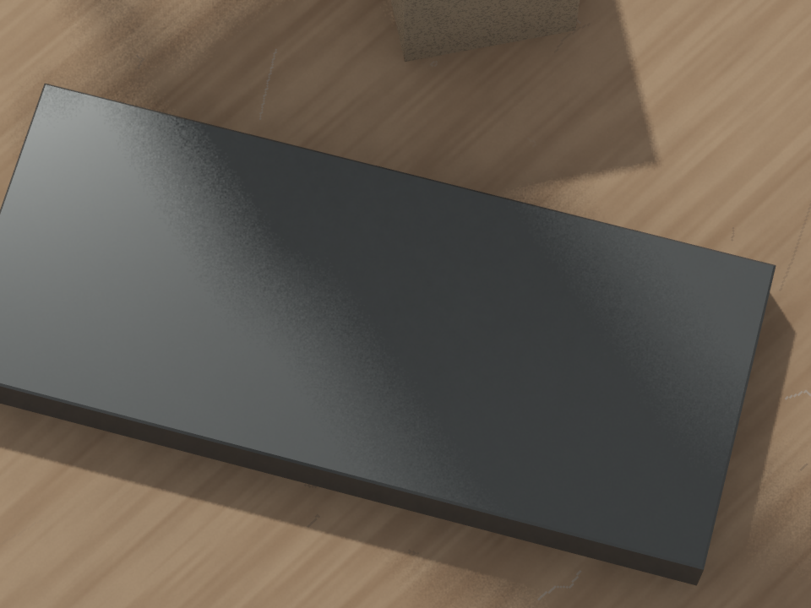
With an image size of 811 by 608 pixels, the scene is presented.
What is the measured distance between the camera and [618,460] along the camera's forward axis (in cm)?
81.6

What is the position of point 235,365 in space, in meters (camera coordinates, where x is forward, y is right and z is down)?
(0.827, -0.055, 0.020)

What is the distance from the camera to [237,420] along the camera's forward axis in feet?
2.693

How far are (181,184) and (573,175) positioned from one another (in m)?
0.135

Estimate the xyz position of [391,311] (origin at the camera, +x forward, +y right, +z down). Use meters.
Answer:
(0.833, -0.005, 0.002)

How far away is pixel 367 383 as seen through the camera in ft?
2.706

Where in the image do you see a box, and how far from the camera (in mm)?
[375,332], 831 mm

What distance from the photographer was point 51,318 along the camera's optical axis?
0.833 meters

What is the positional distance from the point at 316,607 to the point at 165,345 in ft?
0.322

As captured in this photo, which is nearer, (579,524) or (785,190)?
(579,524)

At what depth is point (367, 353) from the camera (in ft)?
2.718

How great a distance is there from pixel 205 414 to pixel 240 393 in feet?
0.043

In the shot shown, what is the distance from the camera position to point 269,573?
827 mm

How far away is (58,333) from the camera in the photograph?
2.727 feet

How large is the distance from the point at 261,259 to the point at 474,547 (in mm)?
117

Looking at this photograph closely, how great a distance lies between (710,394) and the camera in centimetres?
82.3
